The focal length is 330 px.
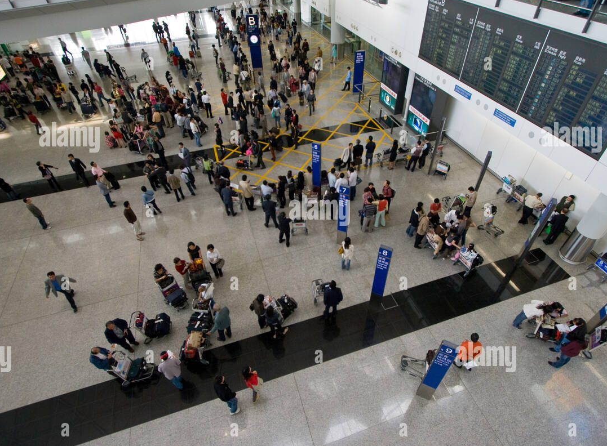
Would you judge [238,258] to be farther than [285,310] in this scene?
Yes

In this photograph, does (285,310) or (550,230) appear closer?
(285,310)

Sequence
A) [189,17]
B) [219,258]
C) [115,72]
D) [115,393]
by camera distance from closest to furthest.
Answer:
[115,393] < [219,258] < [115,72] < [189,17]

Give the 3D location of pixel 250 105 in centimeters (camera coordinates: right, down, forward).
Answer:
(-260, -585, 1693)

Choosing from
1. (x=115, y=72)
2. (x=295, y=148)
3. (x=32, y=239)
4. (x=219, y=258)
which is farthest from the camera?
(x=115, y=72)

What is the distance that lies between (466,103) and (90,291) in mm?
12912

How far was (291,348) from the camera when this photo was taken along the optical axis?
7703 millimetres

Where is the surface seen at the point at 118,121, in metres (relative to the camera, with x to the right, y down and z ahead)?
(-8.36, -4.58, 15.61)

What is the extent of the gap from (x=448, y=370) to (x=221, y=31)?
28.2 metres

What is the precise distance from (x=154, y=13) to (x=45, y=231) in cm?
840

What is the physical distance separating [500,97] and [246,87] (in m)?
13.6

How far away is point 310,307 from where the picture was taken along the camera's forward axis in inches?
334

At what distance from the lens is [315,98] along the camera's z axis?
57.7 ft

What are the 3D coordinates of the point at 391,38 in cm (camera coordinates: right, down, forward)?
(389, -800, 1450)

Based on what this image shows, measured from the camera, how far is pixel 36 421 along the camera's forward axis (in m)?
6.82

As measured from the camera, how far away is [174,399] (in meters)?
7.00

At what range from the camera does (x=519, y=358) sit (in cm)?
720

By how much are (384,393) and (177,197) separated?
9.34 meters

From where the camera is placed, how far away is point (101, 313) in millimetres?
8658

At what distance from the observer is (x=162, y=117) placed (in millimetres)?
15577

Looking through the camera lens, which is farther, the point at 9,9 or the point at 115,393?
the point at 9,9

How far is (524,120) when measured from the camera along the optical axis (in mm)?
9093

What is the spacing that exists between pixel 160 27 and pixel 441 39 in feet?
76.1
